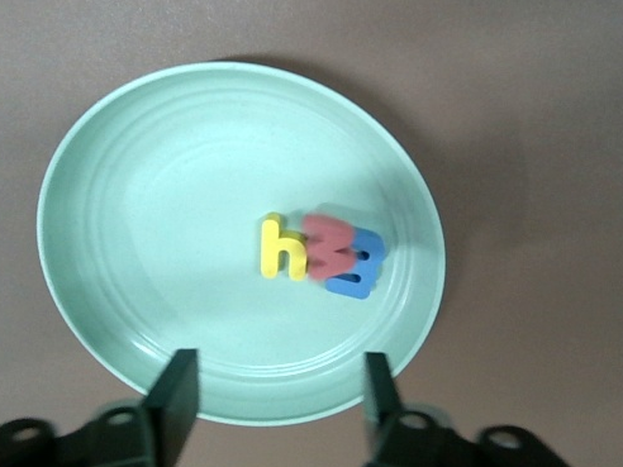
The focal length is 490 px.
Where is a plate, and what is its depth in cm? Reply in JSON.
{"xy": [157, 225], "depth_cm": 26.1}
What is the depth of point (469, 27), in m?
0.215
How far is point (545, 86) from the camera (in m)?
0.222
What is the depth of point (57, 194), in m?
0.237
